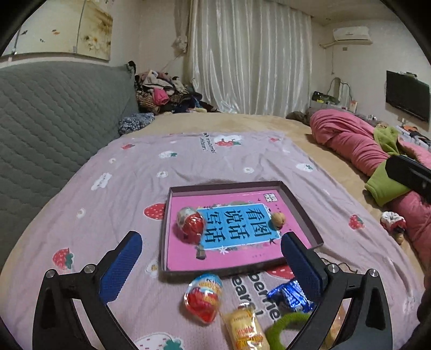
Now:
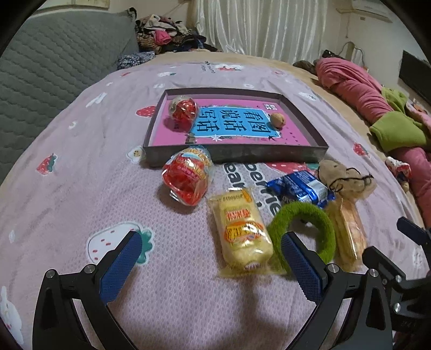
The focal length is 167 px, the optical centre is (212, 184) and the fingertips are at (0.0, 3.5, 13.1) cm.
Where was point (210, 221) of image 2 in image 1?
[224, 329]
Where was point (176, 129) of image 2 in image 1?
[185, 239]
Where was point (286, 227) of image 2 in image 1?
[281, 331]
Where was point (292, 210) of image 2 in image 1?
[284, 322]
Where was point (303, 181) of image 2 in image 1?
[297, 290]
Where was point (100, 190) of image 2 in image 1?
[128, 306]
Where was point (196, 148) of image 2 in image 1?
[209, 279]
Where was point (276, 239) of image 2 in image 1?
[272, 343]
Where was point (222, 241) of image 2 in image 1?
[234, 347]
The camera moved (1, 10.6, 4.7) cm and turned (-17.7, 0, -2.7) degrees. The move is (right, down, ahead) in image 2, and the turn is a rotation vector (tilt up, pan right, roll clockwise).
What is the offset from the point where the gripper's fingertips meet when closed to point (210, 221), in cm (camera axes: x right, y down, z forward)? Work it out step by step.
Match in image 1: (224, 329)
Lens distortion: too large to triangulate
Depth ≈ 17.4 cm
Right of the camera = (x − centre x) × depth ÷ focal length = (210 − 212) × 17.4 ÷ 167 = -0.2 cm
Down from the camera = (y − centre y) × depth ÷ focal length = (221 − 184) × 17.4 ÷ 167 = 3.9 cm
From the fingertips = (right, down, depth) − fingertips = (-0.2, 3.9, 17.4) − (0.0, 3.5, 13.1) = (-0.2, 0.4, 4.3) cm
Would closing now pinch that exact spot? no
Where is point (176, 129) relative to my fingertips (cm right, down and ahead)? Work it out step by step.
Match in image 1: (185, 239)
Lens distortion: too large to triangulate
Depth ≈ 28.4 cm
Right of the camera ≈ -6.6 cm
Down from the camera ≈ -10.0 cm
From the fingertips = (right, down, depth) − fingertips = (-6.6, -10.0, 28.4) − (0.0, 3.5, 13.1) = (-6.6, -13.5, 15.3) cm
Would closing now pinch that exact spot? no
